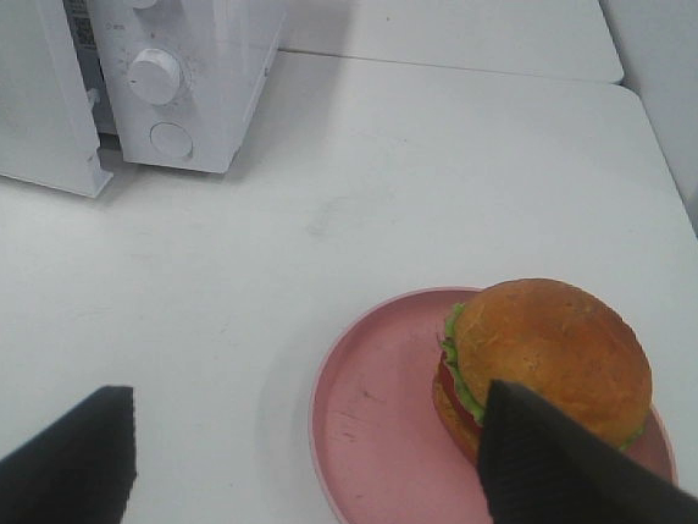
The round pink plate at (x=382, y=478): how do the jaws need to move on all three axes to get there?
4.8 centimetres to the right, 17.6 centimetres down and 19.6 centimetres forward
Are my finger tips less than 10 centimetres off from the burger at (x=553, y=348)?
nope
